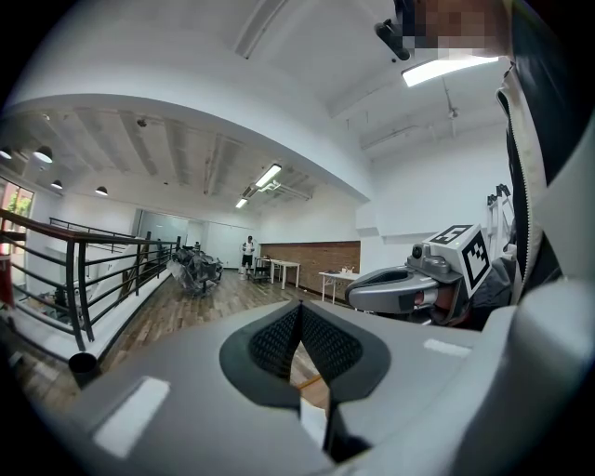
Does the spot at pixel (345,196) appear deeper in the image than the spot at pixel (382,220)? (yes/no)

yes

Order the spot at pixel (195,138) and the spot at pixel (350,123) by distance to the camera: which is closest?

spot at pixel (350,123)

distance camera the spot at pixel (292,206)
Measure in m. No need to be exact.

4.8

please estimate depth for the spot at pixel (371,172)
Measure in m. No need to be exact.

2.5

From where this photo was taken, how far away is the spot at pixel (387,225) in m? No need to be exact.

2.3

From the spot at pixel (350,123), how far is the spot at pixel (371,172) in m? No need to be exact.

1.0

